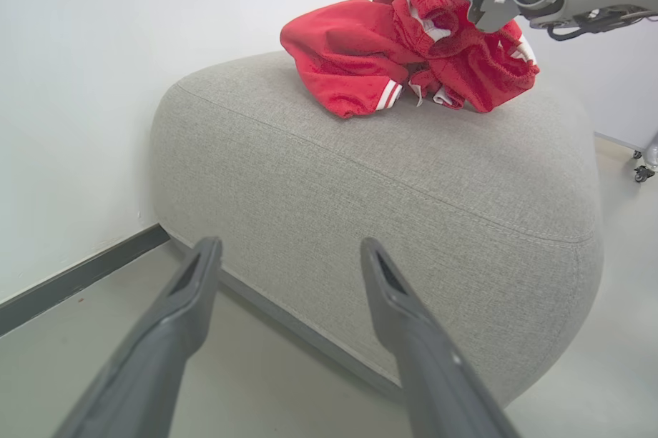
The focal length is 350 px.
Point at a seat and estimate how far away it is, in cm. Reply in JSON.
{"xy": [400, 200], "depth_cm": 32.9}
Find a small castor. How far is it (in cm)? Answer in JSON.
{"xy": [641, 172], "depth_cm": 124.0}
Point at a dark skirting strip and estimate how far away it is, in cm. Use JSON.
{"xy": [8, 321], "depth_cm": 49.6}
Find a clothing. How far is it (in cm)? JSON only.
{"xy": [372, 63], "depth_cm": 37.8}
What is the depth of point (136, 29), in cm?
45.4
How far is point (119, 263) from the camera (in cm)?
62.3
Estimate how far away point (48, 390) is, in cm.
45.0
